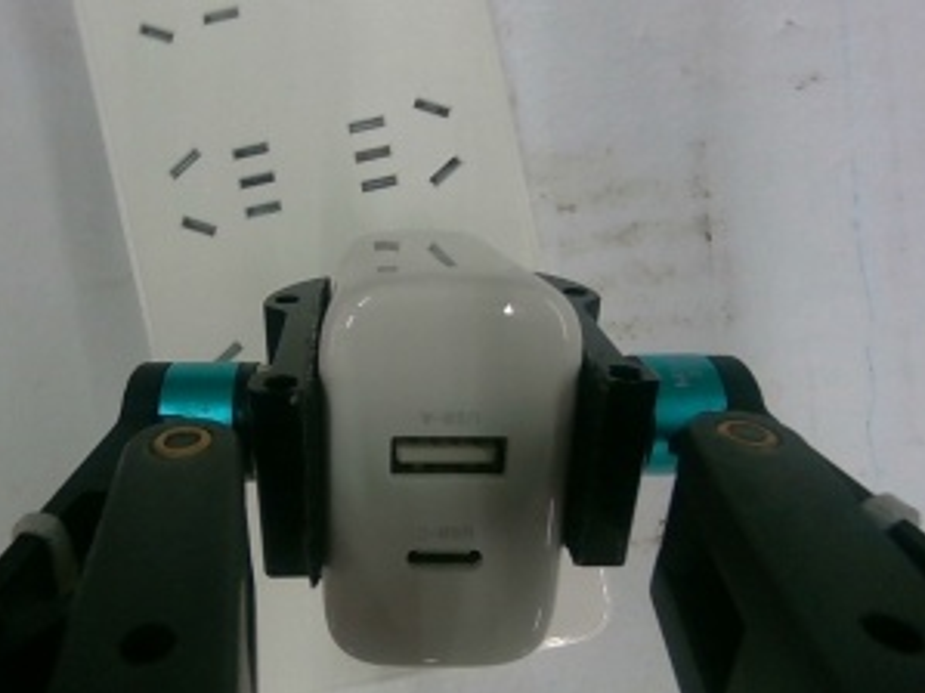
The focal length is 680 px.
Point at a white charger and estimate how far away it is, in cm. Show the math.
Position in the image: (450, 332)
Edges: (332, 448), (567, 448)
Apparent size = 567 - 332 = 235 px
Actual size ≈ 3.2 cm
Distance = focal length × actual size / apparent size = 680 × 3.2 / 235 = 9.3 cm
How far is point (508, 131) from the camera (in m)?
0.141
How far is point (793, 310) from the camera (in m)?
0.171
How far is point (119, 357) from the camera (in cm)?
17.4
